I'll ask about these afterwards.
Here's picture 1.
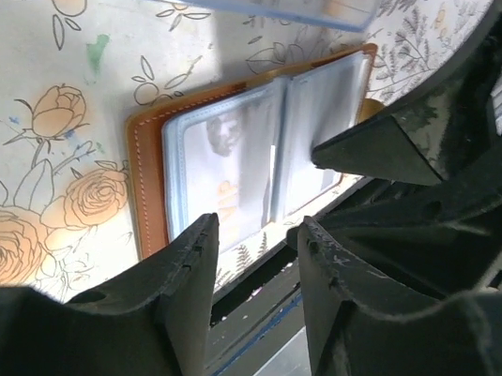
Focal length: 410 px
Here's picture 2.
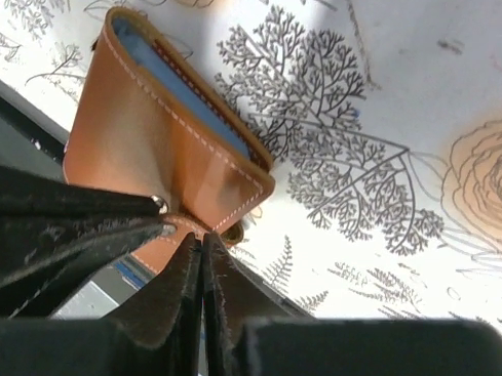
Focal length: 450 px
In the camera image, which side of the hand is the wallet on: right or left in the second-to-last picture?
left

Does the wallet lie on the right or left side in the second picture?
left

